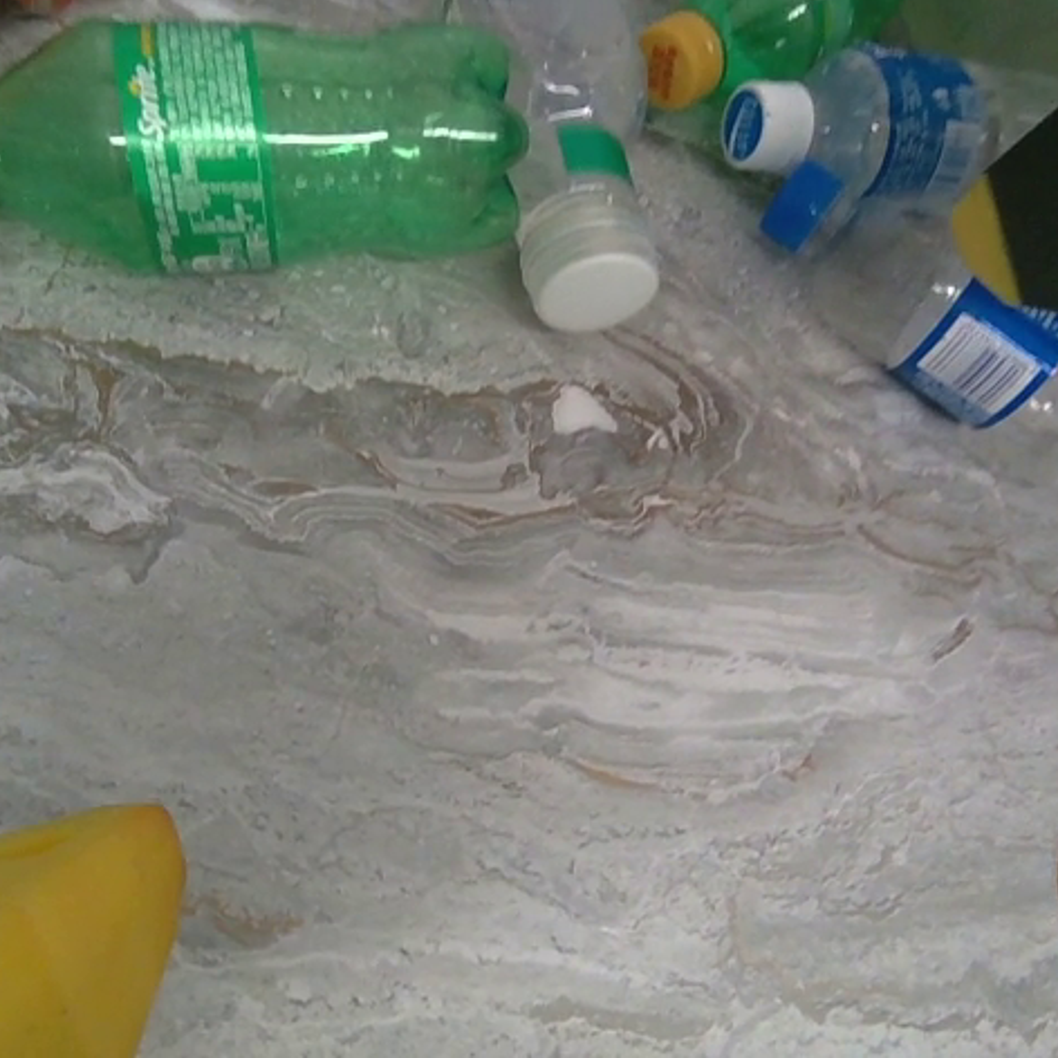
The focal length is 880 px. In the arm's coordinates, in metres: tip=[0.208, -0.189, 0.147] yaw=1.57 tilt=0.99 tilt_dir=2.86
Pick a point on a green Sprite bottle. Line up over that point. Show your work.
Green Sprite bottle: at (256, 117)
Going straight down, the gripper lands at: (393, 923)
Error right in the image ≈ -0.064 m
Error up in the image ≈ 0.171 m
Image right, in the arm's axes = (cos(yaw), sin(yaw)) = (cos(1.57), sin(1.57)) = (0.001, 1.000)
Image up, in the arm's axes = (-sin(yaw), cos(yaw)) = (-1.000, 0.001)
Move = error right × image right + error up × image up = -0.064 × (0.001, 1.000) + 0.171 × (-1.000, 0.001) = (-0.171, -0.064) m
New position = tip + move = (0.208, -0.189) + (-0.171, -0.064) = (0.037, -0.253) m
Length of the move = √((-0.171)² + (-0.064)²) = 0.183 m
Already lined up (within 0.02 m)? 0.183 ≥ 0.02, so no
